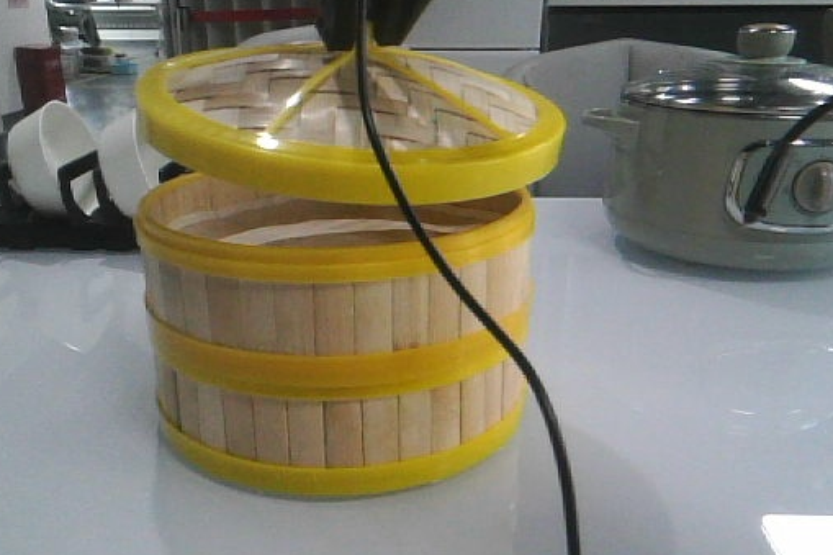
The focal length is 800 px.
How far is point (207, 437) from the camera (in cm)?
41.0
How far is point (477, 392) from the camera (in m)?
0.411
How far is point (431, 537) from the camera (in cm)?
38.0
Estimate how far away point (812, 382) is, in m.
0.515
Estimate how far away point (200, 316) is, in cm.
38.1
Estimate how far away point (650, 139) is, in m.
0.688
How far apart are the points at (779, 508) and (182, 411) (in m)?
0.304
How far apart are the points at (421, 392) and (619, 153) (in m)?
0.430
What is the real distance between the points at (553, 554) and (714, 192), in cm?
41.1
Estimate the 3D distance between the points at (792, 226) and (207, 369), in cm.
48.7
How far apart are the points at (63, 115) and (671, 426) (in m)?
0.665
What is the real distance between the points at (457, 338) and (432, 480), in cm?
7.6
